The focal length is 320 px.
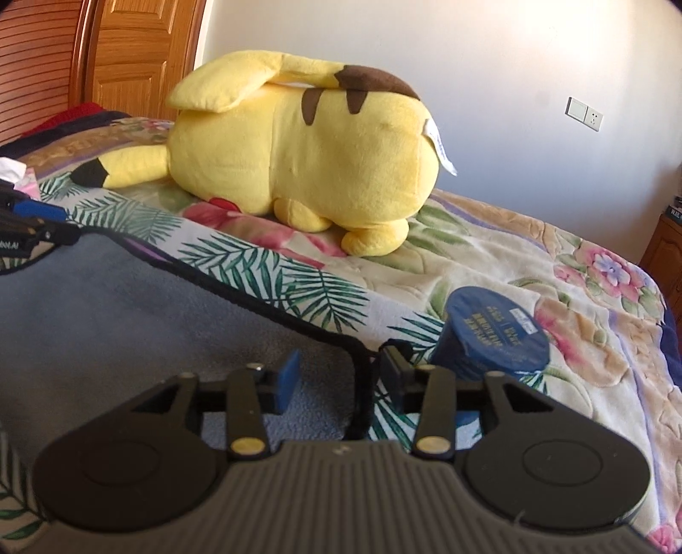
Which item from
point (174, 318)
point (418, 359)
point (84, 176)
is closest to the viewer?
point (174, 318)

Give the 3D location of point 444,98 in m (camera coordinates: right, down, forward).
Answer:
(0.421, -0.751, 1.102)

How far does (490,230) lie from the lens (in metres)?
0.51

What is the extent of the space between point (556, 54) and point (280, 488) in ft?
4.94

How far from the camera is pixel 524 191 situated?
115.2 cm

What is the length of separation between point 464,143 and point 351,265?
1102mm

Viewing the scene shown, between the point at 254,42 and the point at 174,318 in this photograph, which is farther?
the point at 254,42

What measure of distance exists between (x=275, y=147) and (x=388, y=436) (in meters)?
0.33

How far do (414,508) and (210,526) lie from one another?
0.106 ft

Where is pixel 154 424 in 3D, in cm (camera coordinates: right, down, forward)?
(-4.3, 3.3, 5.7)

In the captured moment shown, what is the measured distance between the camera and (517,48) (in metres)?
0.87

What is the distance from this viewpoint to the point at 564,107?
35.71 inches

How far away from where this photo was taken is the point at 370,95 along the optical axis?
326 millimetres

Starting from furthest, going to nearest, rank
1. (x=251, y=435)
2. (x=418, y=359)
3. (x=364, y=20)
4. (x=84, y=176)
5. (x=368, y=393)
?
(x=364, y=20), (x=84, y=176), (x=418, y=359), (x=368, y=393), (x=251, y=435)

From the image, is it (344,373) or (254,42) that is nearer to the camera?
(344,373)

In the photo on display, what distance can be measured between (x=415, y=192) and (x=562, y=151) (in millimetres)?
1153

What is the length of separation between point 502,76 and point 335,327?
4.280 ft

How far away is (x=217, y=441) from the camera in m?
0.12

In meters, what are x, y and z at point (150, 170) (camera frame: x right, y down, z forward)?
(-0.270, -0.154, 0.363)

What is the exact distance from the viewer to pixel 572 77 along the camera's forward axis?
2.712 feet

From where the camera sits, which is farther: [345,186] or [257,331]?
[345,186]

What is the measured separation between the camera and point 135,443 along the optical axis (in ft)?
0.16

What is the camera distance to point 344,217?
0.36 meters
